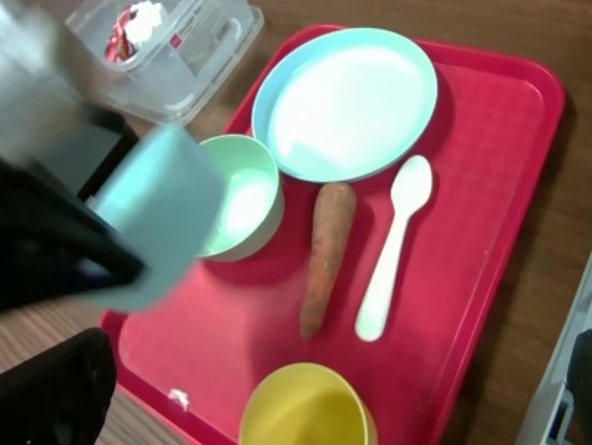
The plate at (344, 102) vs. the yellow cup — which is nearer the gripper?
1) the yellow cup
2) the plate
1

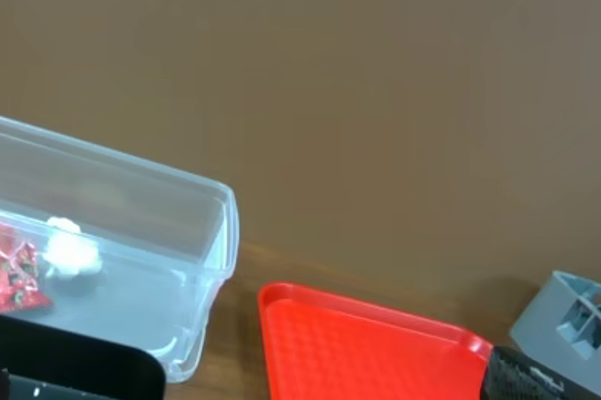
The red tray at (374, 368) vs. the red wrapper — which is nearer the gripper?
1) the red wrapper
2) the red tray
1

